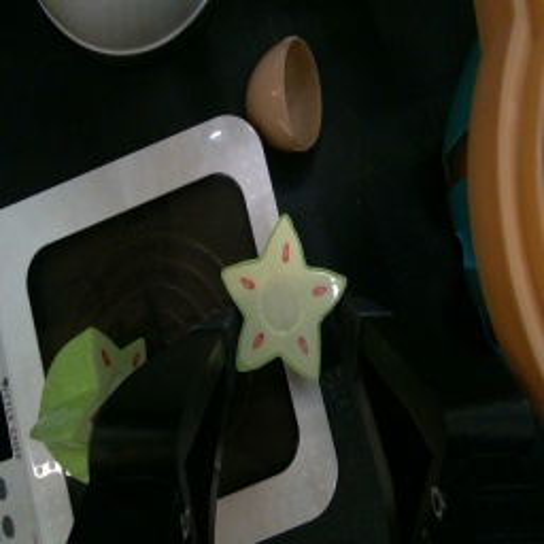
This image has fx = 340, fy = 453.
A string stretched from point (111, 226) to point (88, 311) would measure 34 mm.
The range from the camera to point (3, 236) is 168 mm.
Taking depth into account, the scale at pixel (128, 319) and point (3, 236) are 72 mm apart.
